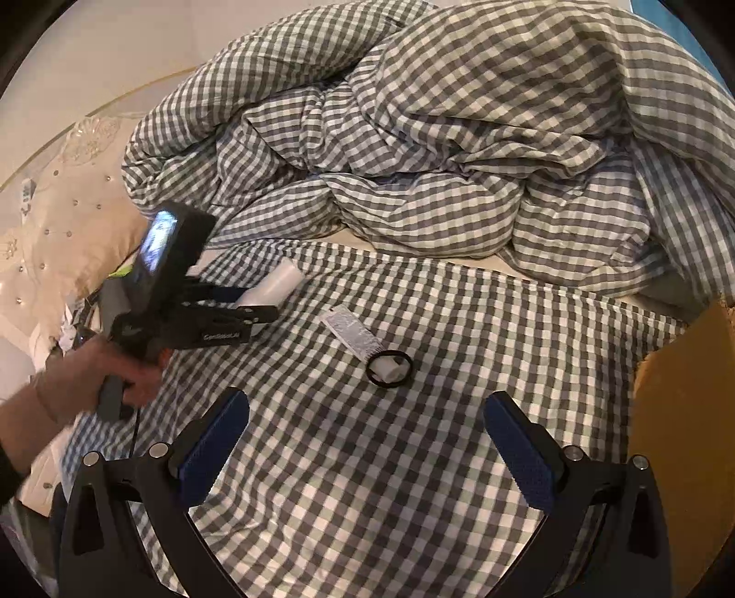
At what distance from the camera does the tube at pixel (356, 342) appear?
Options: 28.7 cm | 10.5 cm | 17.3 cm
28.7 cm
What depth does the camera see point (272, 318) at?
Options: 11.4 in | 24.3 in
11.4 in
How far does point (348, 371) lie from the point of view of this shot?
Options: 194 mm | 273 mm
273 mm
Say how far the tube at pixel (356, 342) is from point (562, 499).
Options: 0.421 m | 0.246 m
0.246 m
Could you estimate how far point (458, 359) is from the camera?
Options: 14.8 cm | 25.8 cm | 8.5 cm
25.8 cm
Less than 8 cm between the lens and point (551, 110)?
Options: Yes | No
No
